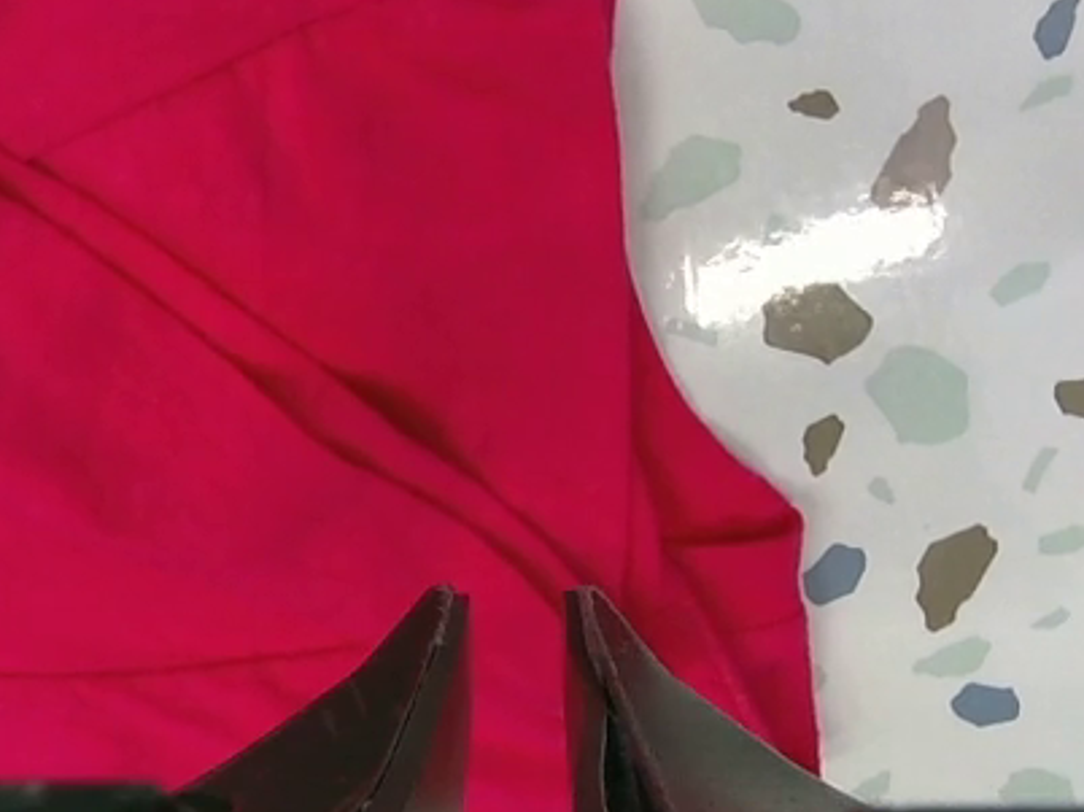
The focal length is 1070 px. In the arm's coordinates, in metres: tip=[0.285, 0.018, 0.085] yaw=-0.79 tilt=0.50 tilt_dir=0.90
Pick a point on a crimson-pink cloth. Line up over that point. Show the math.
Crimson-pink cloth: at (138, 306)
Spot straight below the gripper: (541, 436)
Gap right in the picture ≈ -0.080 m
Gap up in the picture ≈ 0.026 m
Picture right, in the arm's axes = (cos(yaw), sin(yaw)) = (cos(-0.79), sin(-0.79)) = (0.704, -0.710)
Picture up, in the arm's axes = (-sin(yaw), cos(yaw)) = (0.710, 0.704)
Move = gap right × picture right + gap up × picture up = -0.080 × (0.704, -0.710) + 0.026 × (0.710, 0.704) = (-0.038, 0.075) m
New position = tip + move = (0.285, 0.018) + (-0.038, 0.075) = (0.247, 0.093) m
Length of the move = √((-0.038)² + 0.075²) = 0.084 m
Lined up to begin with (within 0.02 m)? 0.084 ≥ 0.02, so no
